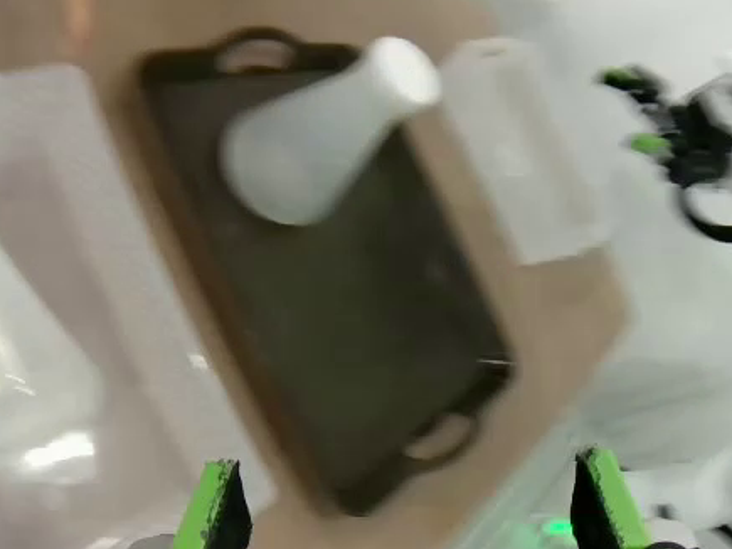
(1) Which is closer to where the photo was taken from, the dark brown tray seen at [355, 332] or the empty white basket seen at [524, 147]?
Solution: the dark brown tray
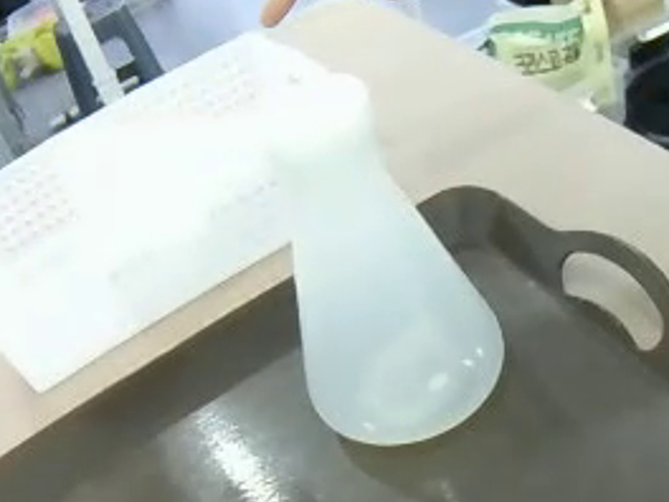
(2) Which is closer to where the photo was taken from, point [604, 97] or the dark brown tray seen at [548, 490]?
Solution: the dark brown tray seen at [548, 490]
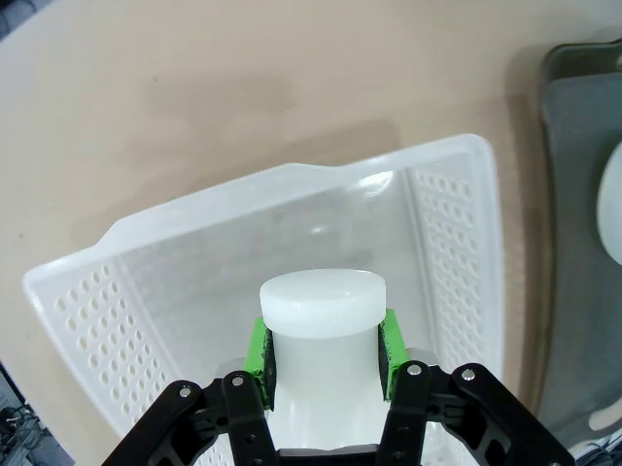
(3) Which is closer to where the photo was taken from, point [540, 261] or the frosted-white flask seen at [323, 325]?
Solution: the frosted-white flask seen at [323, 325]
